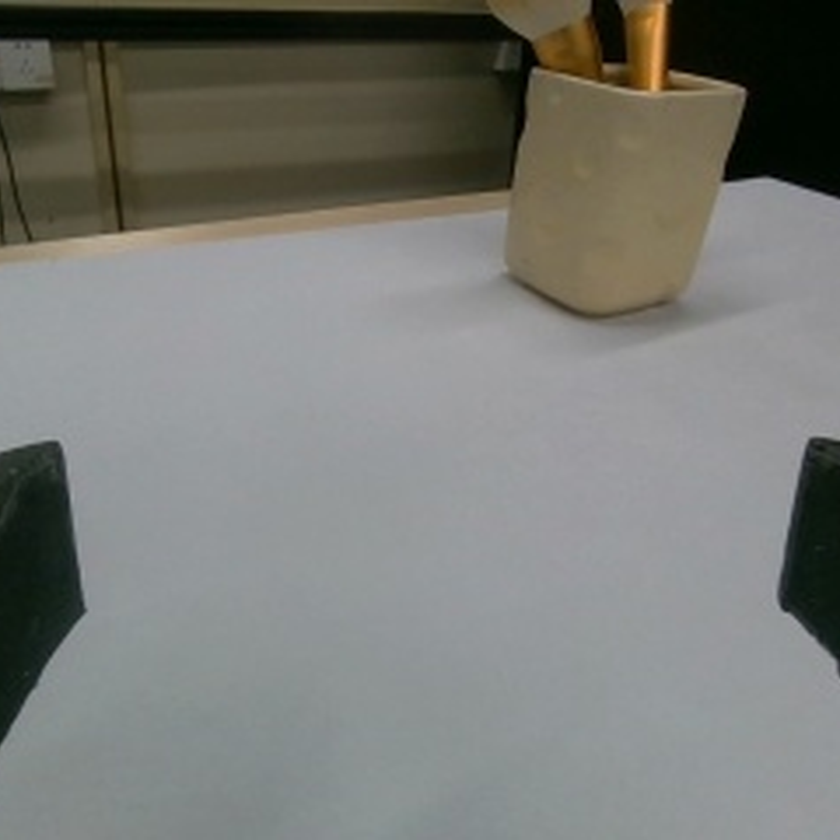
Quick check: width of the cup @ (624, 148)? About 0.097 m
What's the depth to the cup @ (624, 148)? About 0.337 m
